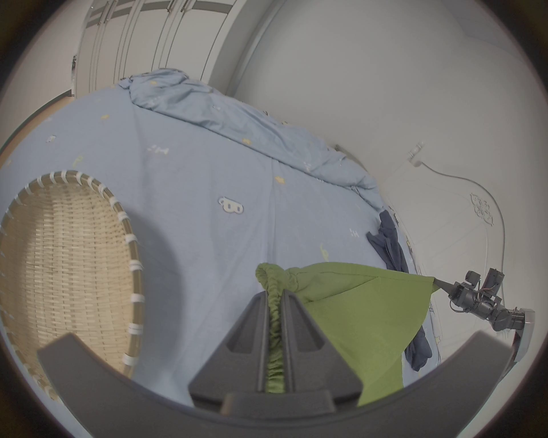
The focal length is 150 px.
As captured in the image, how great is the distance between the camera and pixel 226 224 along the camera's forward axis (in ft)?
0.839

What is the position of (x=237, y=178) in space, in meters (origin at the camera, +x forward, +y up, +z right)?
(0.340, 0.096, -0.086)

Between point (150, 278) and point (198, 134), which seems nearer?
point (150, 278)

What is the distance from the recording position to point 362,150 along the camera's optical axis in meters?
1.425

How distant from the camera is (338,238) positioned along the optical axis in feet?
1.317

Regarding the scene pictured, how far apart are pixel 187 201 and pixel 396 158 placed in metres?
1.546

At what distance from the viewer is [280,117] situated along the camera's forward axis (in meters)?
1.225

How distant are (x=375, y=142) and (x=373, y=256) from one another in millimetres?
1534

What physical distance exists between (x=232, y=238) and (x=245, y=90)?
144.2 cm

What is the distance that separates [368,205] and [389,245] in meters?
0.322

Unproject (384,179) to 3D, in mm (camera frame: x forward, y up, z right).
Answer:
(1085, 342, 969)

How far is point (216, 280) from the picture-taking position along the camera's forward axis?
0.193 metres

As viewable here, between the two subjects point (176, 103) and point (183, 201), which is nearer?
point (183, 201)

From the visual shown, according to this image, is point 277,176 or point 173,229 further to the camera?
point 277,176

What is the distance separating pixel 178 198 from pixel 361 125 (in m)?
1.718

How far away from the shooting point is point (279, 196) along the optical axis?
37.7 centimetres

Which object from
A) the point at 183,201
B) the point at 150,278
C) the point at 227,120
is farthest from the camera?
the point at 227,120

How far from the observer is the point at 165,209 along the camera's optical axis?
21.0cm

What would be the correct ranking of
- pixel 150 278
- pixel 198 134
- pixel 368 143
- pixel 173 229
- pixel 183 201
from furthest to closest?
1. pixel 368 143
2. pixel 198 134
3. pixel 183 201
4. pixel 173 229
5. pixel 150 278

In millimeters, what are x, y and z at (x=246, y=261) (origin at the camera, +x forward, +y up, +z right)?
(234, -70, -44)

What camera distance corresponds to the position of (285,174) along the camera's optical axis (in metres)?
0.459

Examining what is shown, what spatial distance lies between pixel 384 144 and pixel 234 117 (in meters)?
1.513

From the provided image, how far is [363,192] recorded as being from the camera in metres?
0.749
